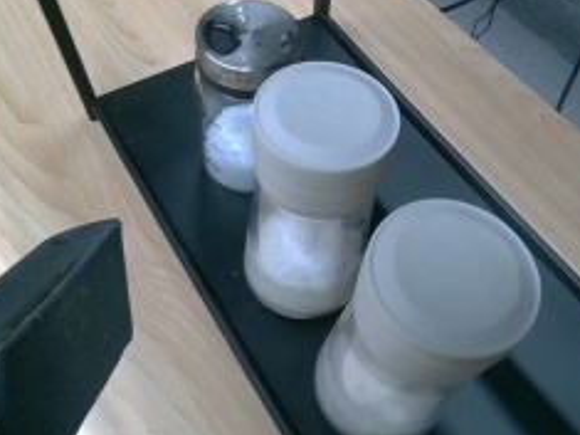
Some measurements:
1. Does the round lid at pixel (455, 275) measure less than 4 centimeters from side to side?
no
2. What width must the gripper clear to close on the white-capped jar at pixel (327, 119)?
roughly 4.8 centimeters
3. How far does the round lid at pixel (455, 275) sit from the white jar at pixel (443, 307)?
roughly 1.2 centimeters
4. camera to the white-capped jar at pixel (327, 119) distance pls
roughly 20.3 centimeters
5. 2.7 centimeters of clearance, enough for the white jar at pixel (443, 307)?
no
